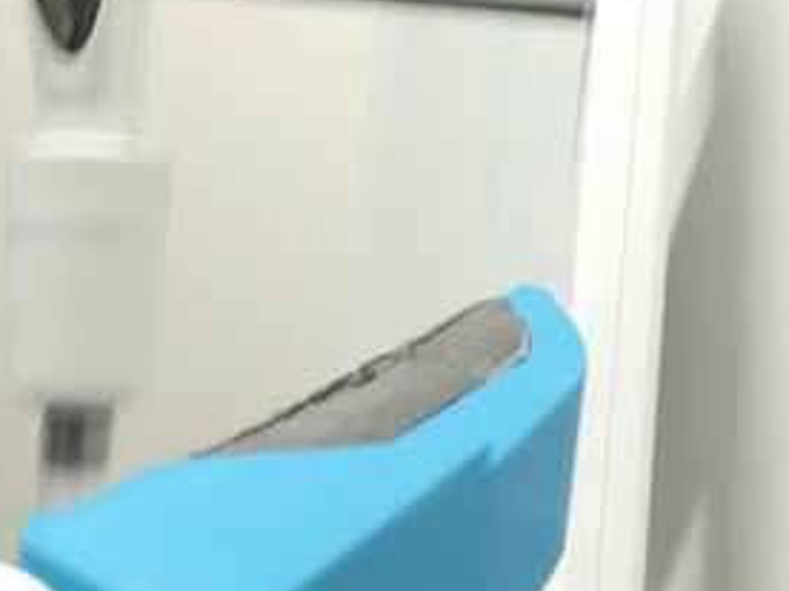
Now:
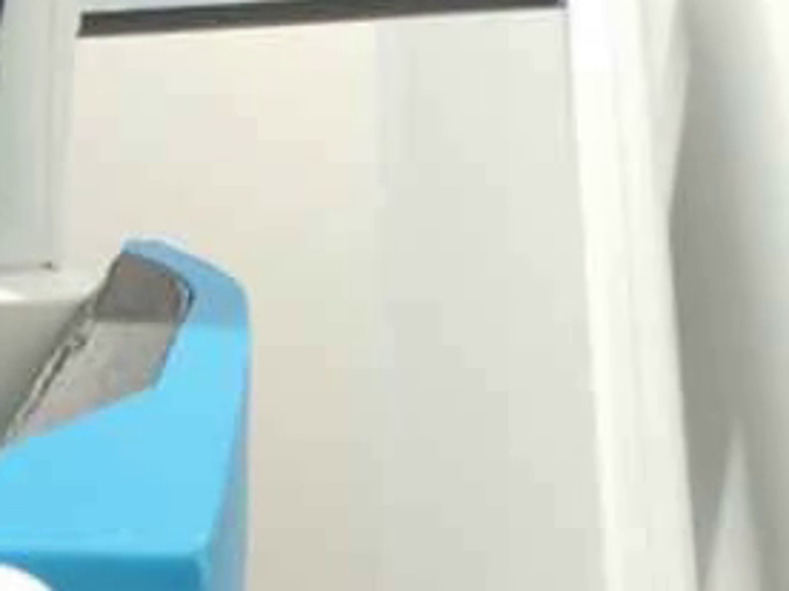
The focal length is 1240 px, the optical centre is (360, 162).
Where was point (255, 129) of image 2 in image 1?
[248, 34]
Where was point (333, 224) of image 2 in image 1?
[314, 142]
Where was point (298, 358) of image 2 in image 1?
[261, 272]
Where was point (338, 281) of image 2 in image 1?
[312, 200]
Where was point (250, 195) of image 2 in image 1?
[233, 100]
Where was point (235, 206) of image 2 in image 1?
[217, 110]
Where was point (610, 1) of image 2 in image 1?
[641, 33]
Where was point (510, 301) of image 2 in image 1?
[482, 297]
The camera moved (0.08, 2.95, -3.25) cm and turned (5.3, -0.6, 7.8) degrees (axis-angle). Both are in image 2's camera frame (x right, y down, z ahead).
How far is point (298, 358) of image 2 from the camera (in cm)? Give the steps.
Match in image 1: (261, 272)
Lens distortion: small
With the camera's turn undone = (261, 272) rotated by (-5.3, 0.6, -7.8) degrees = (297, 400)
Disparity in y = 400 − 358 = 42 px
Pixels from centre = 400 − 162 = 238 px
Depth = (focal length × move down − pixels from centre × move ahead) ÷ disparity = (1240 × 2.95 − 238 × (-3.25)) ÷ 42 = (3658 − (-773.5)) ÷ 42 = 4431.5 ÷ 42 = 105.5 cm
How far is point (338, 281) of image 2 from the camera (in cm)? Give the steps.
Match in image 1: (312, 200)
Lens distortion: small
With the camera's turn undone = (312, 200) rotated by (-5.3, 0.6, -7.8) degrees = (338, 320)
Disparity in y = 320 − 281 = 39 px
Pixels from centre = 320 − 162 = 158 px
Depth = (focal length × move down − pixels from centre × move ahead) ÷ disparity = (1240 × 2.95 − 158 × (-3.25)) ÷ 39 = (3658 − (-513.5)) ÷ 39 = 4171.5 ÷ 39 = 107.0 cm
